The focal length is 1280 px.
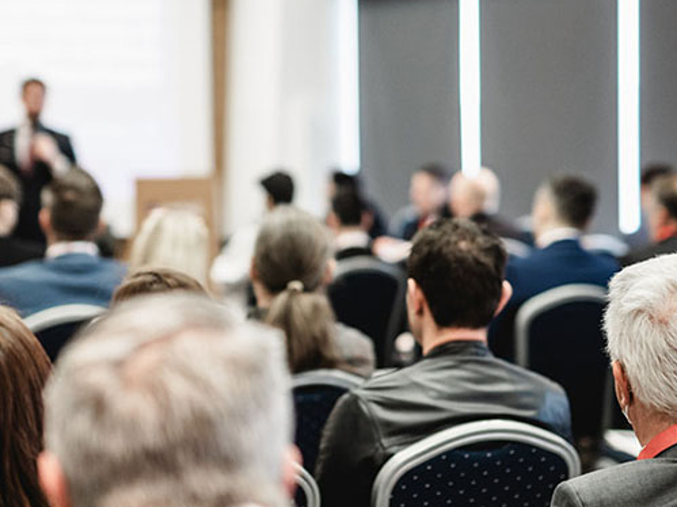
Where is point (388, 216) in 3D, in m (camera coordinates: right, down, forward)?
(0.46, -0.34, 11.71)

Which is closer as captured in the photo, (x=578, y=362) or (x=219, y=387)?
(x=219, y=387)

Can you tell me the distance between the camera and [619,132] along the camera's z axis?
10.1m

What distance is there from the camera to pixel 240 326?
3.98 ft

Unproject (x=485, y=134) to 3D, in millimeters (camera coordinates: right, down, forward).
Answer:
(1253, -1015, 11037)

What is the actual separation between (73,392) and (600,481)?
3.45ft

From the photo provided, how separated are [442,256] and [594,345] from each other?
73.2 inches

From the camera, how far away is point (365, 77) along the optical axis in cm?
1191

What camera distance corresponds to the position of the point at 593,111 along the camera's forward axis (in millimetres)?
10264

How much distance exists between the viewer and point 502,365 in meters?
2.92

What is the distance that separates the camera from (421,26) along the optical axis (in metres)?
11.4

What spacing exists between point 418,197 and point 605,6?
2.19m

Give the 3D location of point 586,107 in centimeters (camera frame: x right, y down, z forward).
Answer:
(198, -116, 1030)

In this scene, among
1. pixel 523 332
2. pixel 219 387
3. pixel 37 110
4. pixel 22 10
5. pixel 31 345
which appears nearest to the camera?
pixel 219 387

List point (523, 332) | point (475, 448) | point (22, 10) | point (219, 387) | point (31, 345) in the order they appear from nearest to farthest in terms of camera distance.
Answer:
point (219, 387) < point (31, 345) < point (475, 448) < point (523, 332) < point (22, 10)

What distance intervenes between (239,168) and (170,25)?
1467mm

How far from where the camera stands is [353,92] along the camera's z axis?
12034 mm

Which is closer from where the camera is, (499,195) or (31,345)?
(31,345)

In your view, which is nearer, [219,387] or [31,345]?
[219,387]

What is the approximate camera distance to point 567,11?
10354mm

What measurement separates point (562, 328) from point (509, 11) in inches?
257

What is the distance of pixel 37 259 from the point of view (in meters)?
5.74

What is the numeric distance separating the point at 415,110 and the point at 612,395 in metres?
7.10
